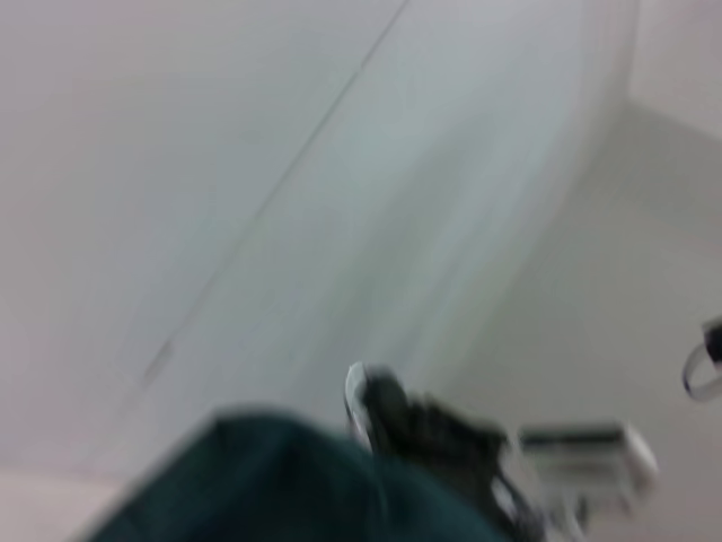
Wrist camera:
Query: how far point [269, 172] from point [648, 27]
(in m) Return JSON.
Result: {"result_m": 1.15}
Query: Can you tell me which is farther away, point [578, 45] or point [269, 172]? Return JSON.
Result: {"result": "point [578, 45]"}
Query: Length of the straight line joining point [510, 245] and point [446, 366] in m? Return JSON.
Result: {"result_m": 0.31}
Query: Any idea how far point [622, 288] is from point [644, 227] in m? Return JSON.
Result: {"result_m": 0.16}
